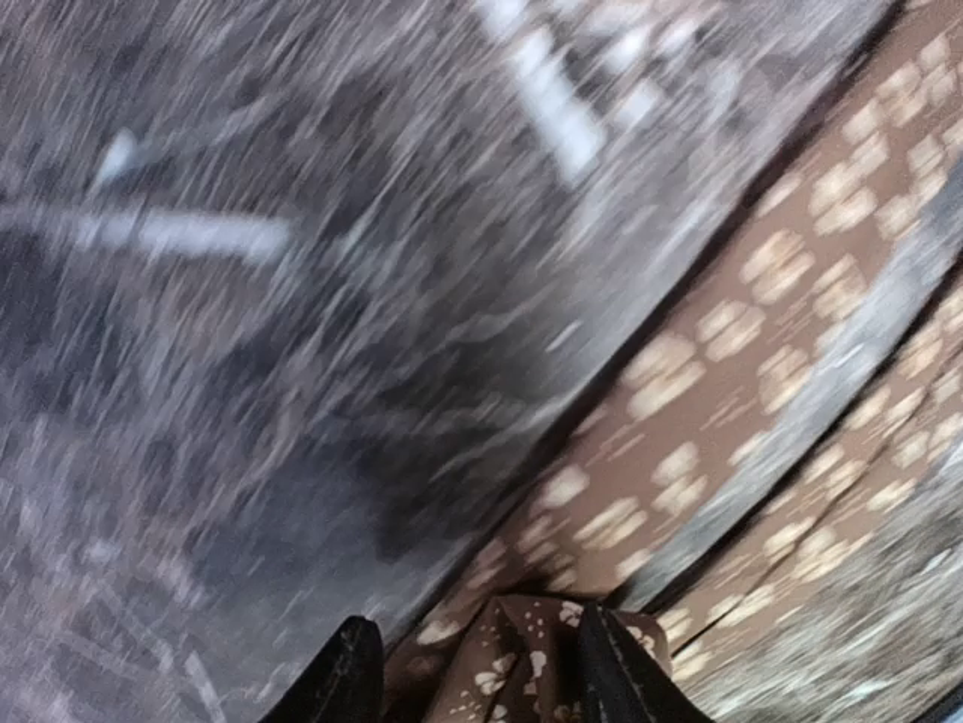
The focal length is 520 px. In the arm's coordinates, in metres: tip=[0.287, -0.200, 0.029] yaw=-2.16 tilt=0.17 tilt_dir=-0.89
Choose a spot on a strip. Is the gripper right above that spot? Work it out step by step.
Strip: at (858, 342)
Spot straight below the gripper: (478, 602)
Offset right in the image ≈ 0.088 m
Offset up in the image ≈ 0.055 m
Image right, in the arm's axes = (cos(yaw), sin(yaw)) = (cos(-2.16), sin(-2.16)) = (-0.556, -0.831)
Image up, in the arm's axes = (-sin(yaw), cos(yaw)) = (0.831, -0.556)
Move = offset right * image right + offset up * image up = 0.088 * (-0.556, -0.831) + 0.055 * (0.831, -0.556) = (-0.003, -0.104) m
Target = tip + move = (0.287, -0.200) + (-0.003, -0.104) = (0.284, -0.304) m
Distance to move = sqrt((-0.003)^2 + (-0.104)^2) = 0.104 m
Lined up (within 0.02 m)? 0.104 >= 0.02, so no
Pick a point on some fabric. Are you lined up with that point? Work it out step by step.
Fabric: at (730, 354)
Spot straight below the gripper: (478, 602)
Offset right in the image ≈ 0.052 m
Offset up in the image ≈ 0.052 m
Image right, in the arm's axes = (cos(yaw), sin(yaw)) = (cos(-2.16), sin(-2.16)) = (-0.556, -0.831)
Image up, in the arm's axes = (-sin(yaw), cos(yaw)) = (0.831, -0.556)
Move = offset right * image right + offset up * image up = 0.052 * (-0.556, -0.831) + 0.052 * (0.831, -0.556) = (0.014, -0.072) m
Target = tip + move = (0.287, -0.200) + (0.014, -0.072) = (0.301, -0.272) m
Distance to move = sqrt(0.014^2 + (-0.072)^2) = 0.073 m
Lined up (within 0.02 m)? 0.073 >= 0.02, so no
